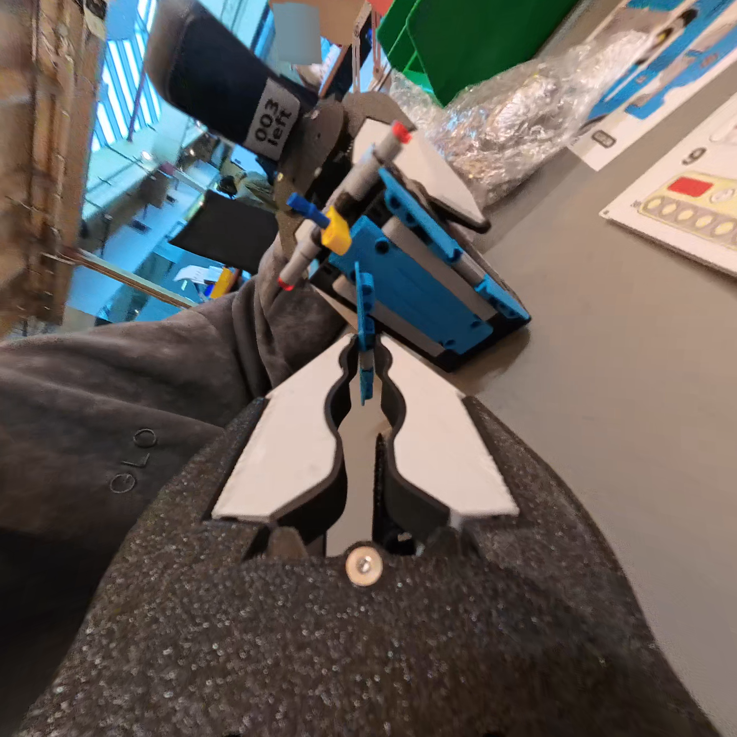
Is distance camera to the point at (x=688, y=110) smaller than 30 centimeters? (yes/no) Yes.
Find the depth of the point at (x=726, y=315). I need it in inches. About 4.1 inches.
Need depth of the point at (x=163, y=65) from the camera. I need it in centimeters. About 14.8 centimeters.
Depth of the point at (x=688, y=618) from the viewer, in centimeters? About 8.6 centimeters.
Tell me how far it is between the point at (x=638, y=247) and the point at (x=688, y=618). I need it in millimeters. About 137 millimeters.
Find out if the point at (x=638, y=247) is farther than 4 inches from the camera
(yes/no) Yes.
